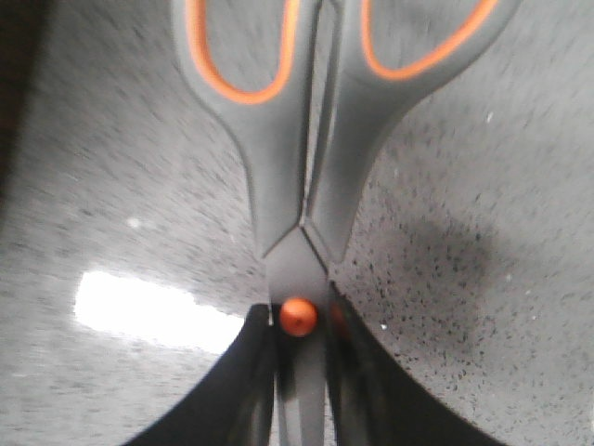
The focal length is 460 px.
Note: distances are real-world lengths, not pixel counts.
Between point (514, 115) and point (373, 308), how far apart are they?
0.128 metres

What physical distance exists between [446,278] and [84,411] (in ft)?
0.646

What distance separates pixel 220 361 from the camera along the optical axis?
0.085m

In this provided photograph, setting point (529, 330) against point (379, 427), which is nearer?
point (379, 427)

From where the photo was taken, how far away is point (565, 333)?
0.245 m

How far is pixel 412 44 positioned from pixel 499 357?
172 mm

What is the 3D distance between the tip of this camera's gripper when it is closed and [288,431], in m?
0.025

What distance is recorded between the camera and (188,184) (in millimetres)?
237

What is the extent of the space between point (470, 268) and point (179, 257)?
153mm

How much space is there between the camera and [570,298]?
9.69 inches

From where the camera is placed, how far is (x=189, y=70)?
79 millimetres

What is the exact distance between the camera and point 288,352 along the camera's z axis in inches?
4.18

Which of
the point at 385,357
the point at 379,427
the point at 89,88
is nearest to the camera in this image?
the point at 379,427

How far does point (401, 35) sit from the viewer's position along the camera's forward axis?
244 mm

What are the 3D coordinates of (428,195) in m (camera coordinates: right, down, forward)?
(0.072, -0.009, 0.244)

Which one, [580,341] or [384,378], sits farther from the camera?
[580,341]

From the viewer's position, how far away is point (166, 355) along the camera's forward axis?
0.767 ft

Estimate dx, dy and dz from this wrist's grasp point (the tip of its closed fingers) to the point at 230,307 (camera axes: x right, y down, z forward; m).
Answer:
(-0.036, 0.017, 0.120)

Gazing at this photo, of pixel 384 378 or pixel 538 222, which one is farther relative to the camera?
pixel 538 222

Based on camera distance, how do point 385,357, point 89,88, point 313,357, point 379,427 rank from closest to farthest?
point 379,427 → point 385,357 → point 313,357 → point 89,88

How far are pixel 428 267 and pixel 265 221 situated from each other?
0.171m

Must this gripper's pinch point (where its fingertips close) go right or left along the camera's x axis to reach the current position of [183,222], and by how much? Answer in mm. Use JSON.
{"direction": "left", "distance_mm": 60}

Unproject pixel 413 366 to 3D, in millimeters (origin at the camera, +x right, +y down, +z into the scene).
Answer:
(62, 81, 241)

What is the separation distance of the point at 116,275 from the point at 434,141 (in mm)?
180

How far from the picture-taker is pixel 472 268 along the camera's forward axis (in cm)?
24.4

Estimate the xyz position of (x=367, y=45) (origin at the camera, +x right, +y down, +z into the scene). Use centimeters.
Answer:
(1.2, -2.7, 7.5)

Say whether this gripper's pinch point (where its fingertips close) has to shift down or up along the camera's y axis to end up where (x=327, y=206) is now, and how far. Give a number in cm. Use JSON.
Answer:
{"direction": "up", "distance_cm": 3.3}
